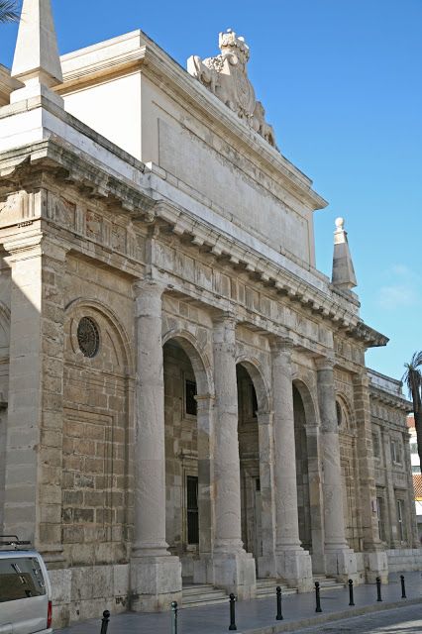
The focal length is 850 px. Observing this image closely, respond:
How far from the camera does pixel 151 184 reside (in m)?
18.4

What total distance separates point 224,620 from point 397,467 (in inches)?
1041

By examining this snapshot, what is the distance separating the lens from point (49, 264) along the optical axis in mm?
14969

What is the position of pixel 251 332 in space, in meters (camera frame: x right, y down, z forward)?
(1.07, 0.41, 22.64)

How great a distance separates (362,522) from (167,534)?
28.5ft

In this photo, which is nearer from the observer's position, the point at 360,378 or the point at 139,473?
the point at 139,473

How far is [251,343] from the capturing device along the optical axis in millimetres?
22578

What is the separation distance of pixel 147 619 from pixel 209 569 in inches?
172

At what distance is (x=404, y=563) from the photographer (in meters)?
36.2

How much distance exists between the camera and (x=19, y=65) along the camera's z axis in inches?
632

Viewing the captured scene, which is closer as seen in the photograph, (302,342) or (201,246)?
(201,246)

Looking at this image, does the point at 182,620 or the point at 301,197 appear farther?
the point at 301,197

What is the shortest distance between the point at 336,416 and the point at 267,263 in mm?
7228

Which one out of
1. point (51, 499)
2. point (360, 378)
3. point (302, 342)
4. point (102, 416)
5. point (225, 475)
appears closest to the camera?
point (51, 499)

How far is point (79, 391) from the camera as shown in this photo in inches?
632

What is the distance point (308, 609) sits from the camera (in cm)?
1730

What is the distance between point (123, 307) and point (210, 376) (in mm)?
3685

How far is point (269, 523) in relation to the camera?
2205 cm

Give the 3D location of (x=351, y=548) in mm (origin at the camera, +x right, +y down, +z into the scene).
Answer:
(4429, 7309, 26875)

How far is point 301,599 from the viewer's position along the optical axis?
774 inches

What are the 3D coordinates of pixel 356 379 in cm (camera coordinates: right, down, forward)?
(502, 217, 2941)

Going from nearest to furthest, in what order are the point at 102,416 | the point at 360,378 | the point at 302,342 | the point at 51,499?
the point at 51,499
the point at 102,416
the point at 302,342
the point at 360,378

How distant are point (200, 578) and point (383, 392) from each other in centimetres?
2134
